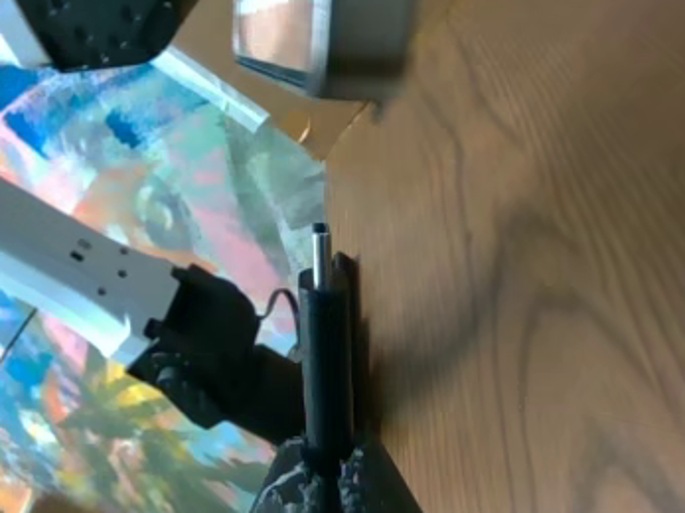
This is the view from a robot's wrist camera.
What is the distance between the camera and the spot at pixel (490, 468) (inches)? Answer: 14 inches.
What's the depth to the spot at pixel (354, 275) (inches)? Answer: 25 inches.
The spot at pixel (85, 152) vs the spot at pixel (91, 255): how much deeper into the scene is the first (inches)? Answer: 24 inches.
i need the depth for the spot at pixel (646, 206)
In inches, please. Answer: 14 inches.
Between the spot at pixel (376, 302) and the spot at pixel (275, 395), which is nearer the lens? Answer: The spot at pixel (275, 395).
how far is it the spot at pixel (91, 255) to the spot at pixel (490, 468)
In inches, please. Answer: 11 inches.
